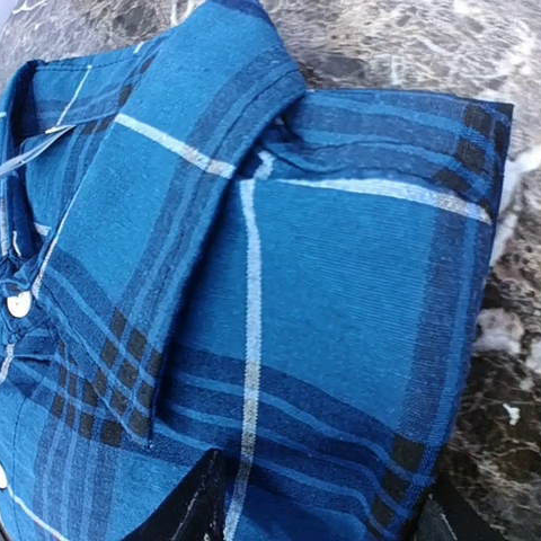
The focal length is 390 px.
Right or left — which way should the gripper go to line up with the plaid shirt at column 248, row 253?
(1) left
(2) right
1

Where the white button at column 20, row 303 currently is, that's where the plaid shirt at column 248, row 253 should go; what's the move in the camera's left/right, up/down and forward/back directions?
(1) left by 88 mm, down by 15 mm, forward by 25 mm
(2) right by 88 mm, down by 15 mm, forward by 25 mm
1

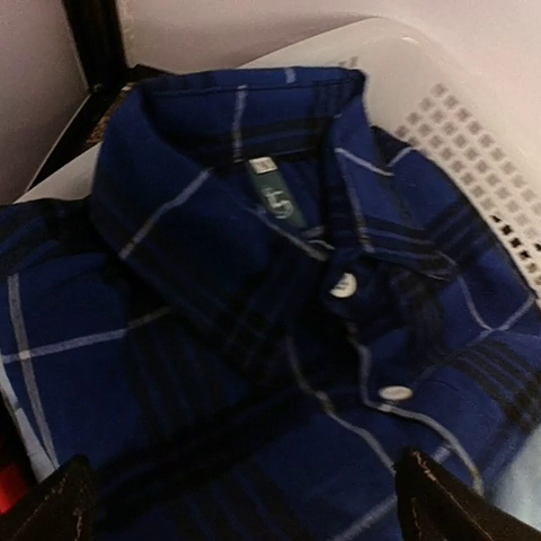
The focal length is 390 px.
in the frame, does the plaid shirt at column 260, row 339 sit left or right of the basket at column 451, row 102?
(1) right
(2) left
2

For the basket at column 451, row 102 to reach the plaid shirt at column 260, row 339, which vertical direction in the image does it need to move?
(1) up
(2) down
2

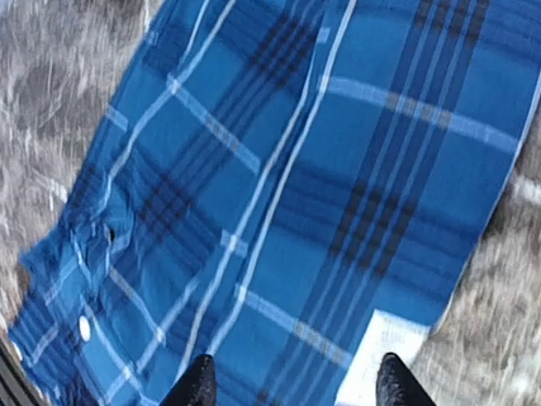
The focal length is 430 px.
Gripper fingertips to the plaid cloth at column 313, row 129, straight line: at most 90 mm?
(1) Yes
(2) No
2

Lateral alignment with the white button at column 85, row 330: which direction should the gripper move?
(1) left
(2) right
1

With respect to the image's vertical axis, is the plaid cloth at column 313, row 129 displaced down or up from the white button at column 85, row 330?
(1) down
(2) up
2

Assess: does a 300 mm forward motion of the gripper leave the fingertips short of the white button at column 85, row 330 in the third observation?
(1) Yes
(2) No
2

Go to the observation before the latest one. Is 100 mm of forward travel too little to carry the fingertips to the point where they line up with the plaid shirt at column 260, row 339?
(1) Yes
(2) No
2

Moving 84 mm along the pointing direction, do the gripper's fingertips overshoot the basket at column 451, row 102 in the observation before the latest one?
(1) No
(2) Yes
1

